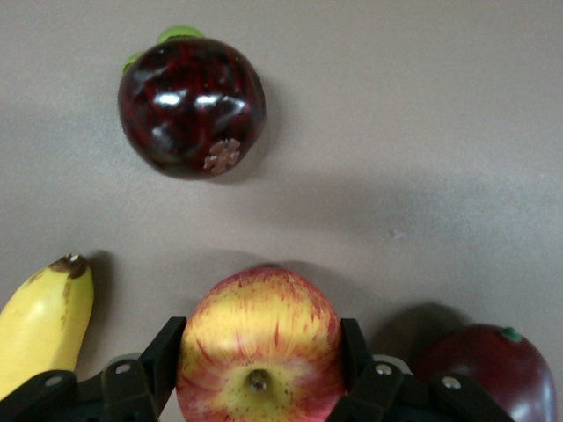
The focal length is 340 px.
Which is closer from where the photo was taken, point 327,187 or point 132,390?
point 132,390

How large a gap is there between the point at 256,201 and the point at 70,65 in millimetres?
118

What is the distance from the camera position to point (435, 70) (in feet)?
0.574

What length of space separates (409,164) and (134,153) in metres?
0.145

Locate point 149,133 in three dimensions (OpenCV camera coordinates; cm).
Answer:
(-5.1, -3.1, 12.9)

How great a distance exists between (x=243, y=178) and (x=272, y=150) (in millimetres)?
21

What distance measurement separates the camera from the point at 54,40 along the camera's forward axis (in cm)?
17.2

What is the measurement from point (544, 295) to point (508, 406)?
3.15 inches

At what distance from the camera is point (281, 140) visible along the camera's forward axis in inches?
7.02

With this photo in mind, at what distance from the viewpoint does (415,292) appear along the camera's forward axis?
0.187m

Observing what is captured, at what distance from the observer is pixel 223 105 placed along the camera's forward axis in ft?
0.418

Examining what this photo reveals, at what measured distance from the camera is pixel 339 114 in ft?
0.581

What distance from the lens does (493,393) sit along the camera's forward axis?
0.140m

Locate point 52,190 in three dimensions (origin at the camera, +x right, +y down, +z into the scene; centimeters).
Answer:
(-12.4, -1.3, 18.1)

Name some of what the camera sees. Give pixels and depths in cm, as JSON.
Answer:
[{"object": "banana", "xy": [41, 332], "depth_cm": 15.6}, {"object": "apple", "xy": [259, 345], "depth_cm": 12.1}, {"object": "pink-red round fruit", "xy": [493, 371], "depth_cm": 14.4}, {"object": "green stem", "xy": [180, 32], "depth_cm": 13.8}]

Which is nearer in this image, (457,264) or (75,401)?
(75,401)

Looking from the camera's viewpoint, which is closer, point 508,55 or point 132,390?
point 132,390

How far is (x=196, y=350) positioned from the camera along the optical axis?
0.412ft
